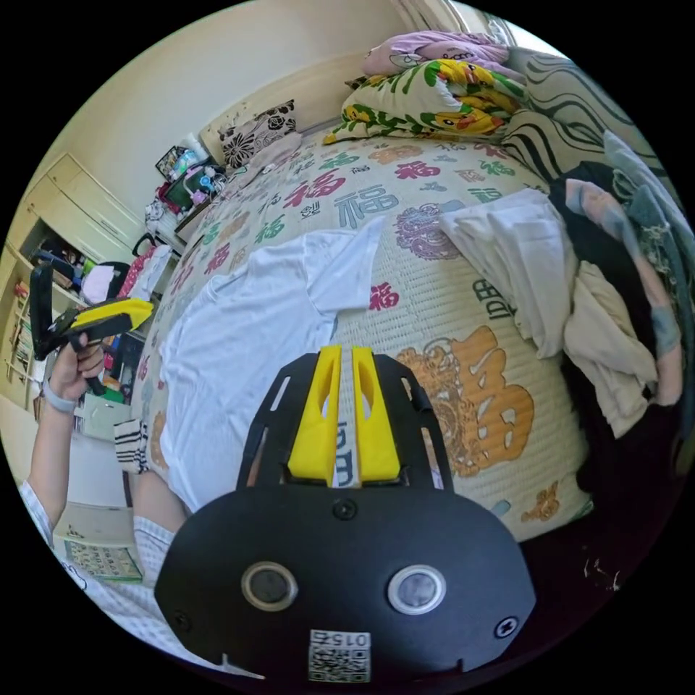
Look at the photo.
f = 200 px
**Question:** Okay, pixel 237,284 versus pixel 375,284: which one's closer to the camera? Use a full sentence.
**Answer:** Between pixel 237,284 and pixel 375,284, the one closer to the camera is pixel 375,284.

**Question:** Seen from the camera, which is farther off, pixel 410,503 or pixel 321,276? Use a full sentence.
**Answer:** When pixel 410,503 and pixel 321,276 are compared by camera distance, the farther is pixel 321,276.

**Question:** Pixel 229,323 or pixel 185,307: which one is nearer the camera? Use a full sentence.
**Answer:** Checking pixel 229,323 against pixel 185,307, the one with less depth is pixel 229,323.

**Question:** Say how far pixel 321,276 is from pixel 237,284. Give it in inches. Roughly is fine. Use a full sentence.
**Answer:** Measured point to point, pixel 321,276 and pixel 237,284 are 10 in apart.

